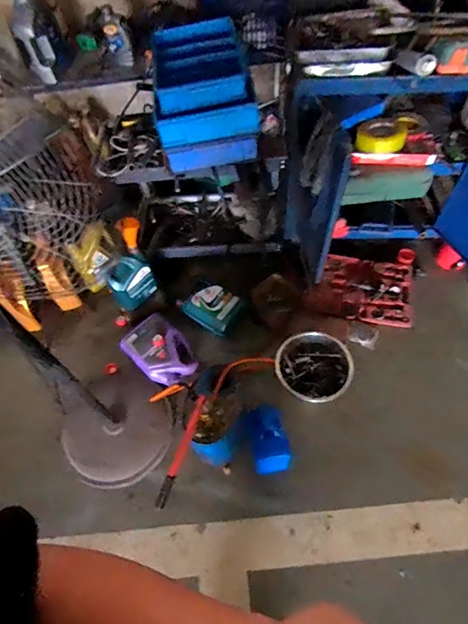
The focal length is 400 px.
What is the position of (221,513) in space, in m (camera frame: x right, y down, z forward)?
(-0.042, 0.662, 1.306)

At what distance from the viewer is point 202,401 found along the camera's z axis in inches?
40.72

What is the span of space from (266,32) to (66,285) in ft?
4.184

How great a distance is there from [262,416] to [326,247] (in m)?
0.612

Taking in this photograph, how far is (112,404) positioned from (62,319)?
0.443 m

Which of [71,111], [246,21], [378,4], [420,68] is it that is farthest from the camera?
[71,111]

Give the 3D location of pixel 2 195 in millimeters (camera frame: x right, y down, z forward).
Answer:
(-377, -190, 646)

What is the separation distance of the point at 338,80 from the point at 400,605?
1555 mm

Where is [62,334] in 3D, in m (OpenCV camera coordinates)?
(-0.752, 0.098, 1.738)

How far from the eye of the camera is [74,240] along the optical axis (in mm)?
1557

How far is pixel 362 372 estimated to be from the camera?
1445 mm

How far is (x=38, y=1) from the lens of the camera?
152.1 centimetres

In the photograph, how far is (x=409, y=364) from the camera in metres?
1.440

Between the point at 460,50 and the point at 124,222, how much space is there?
1.126 m

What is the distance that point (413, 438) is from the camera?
4.339 ft

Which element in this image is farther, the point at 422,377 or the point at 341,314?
the point at 341,314

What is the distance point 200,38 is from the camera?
124.8 centimetres

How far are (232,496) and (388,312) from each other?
94.4 centimetres

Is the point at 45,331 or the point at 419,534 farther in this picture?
the point at 45,331

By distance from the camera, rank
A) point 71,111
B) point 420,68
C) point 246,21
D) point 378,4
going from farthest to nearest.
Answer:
point 71,111, point 246,21, point 378,4, point 420,68

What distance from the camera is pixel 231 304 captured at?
1565mm

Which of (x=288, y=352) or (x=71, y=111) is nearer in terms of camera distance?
(x=288, y=352)

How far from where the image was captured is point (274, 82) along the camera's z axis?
6.932 ft
